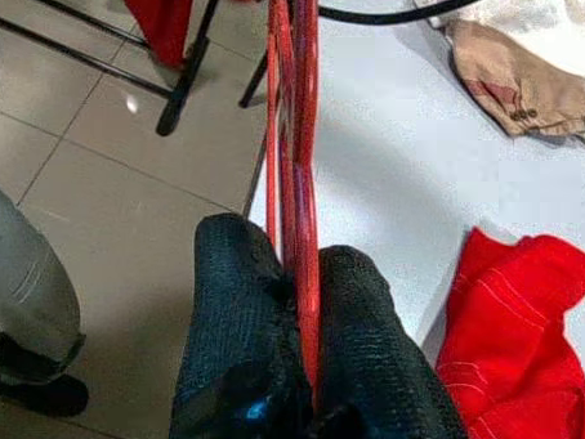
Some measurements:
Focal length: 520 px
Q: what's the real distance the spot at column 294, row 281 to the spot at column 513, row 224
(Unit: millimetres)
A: Roughly 400 millimetres
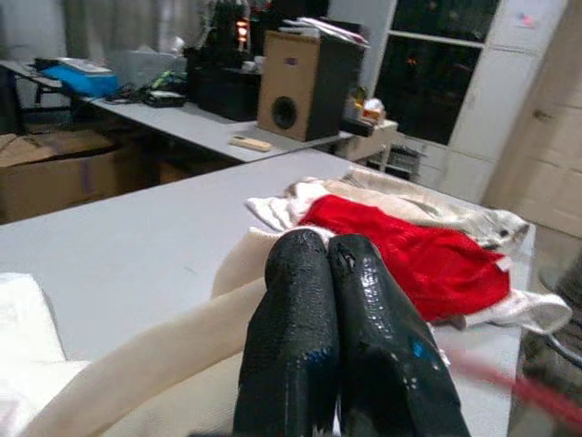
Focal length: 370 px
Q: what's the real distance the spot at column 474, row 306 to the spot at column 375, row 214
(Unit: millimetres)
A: Roughly 206 millimetres
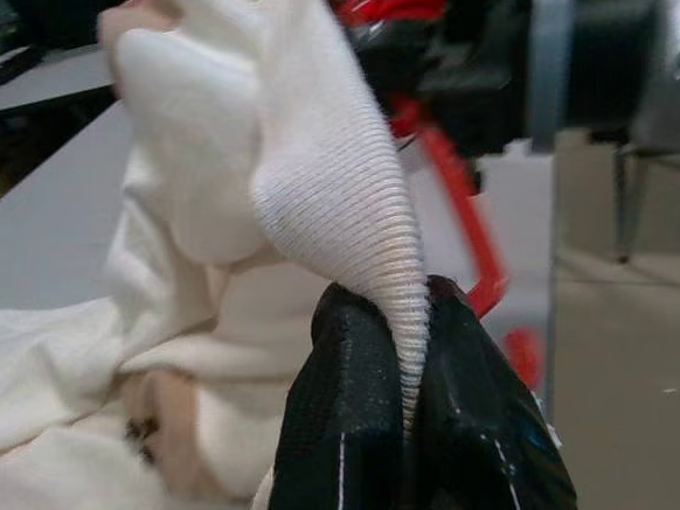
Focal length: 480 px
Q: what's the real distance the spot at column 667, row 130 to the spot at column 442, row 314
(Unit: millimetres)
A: Roughly 123 millimetres
